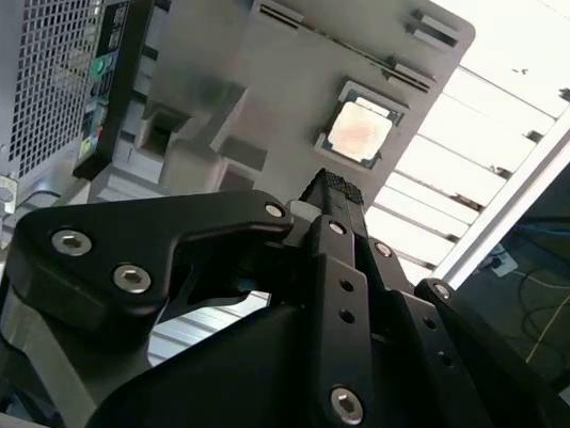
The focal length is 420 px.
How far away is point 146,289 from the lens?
7.4 centimetres

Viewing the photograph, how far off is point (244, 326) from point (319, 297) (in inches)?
0.63

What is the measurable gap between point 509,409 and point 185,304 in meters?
0.08

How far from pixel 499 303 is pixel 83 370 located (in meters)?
1.65

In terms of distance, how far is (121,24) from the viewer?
313mm

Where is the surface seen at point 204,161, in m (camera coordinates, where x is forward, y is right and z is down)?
(0.232, -0.043, -0.028)

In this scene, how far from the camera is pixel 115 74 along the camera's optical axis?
338 millimetres

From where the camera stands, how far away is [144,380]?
62 millimetres

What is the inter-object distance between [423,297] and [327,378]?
0.06 m

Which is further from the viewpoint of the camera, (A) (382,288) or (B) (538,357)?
(B) (538,357)

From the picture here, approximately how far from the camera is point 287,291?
119mm

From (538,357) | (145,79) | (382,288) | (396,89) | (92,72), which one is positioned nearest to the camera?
(382,288)

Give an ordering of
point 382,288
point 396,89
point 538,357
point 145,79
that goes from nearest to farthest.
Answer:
point 382,288 → point 396,89 → point 145,79 → point 538,357

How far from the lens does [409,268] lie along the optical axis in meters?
0.43

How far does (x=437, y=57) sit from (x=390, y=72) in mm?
44

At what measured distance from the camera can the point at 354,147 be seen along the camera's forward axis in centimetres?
34.9

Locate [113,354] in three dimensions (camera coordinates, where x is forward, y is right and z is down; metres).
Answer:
(0.072, -0.029, 0.024)

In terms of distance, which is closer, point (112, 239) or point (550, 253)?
point (112, 239)

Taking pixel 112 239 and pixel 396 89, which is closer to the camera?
pixel 112 239

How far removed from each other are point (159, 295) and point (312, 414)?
0.03 metres

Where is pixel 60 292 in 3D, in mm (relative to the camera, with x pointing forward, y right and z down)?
(70, -36, 13)

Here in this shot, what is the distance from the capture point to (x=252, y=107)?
0.35m

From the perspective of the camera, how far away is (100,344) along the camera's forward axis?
0.236 ft
